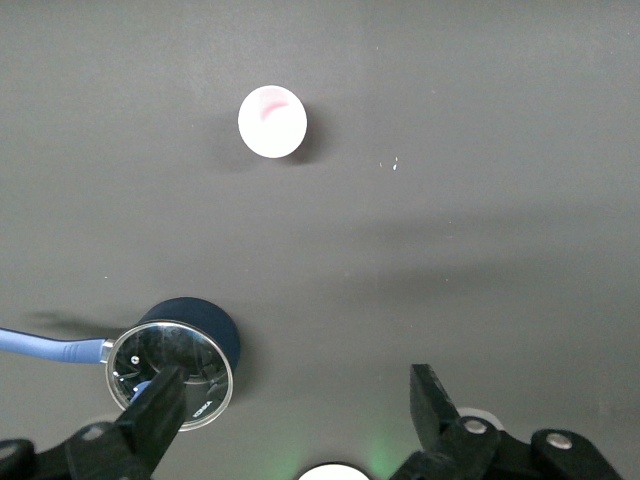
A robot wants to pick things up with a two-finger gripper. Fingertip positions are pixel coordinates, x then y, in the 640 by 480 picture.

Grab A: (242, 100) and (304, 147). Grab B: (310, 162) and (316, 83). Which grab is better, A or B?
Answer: A

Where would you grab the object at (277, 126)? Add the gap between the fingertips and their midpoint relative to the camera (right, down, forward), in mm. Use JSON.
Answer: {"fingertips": [[272, 159], [279, 82]], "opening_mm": 90, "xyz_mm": [-57, -149, 472]}

